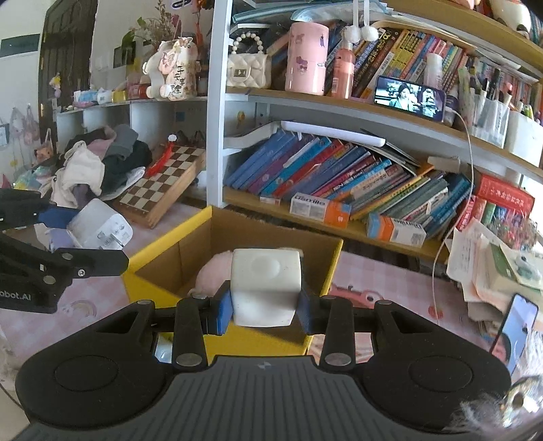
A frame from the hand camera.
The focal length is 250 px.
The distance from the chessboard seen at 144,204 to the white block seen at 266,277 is 54 centimeters.
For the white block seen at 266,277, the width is 4 centimeters.
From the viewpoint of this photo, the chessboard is 57 centimeters away.
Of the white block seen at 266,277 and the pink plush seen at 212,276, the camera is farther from the pink plush.
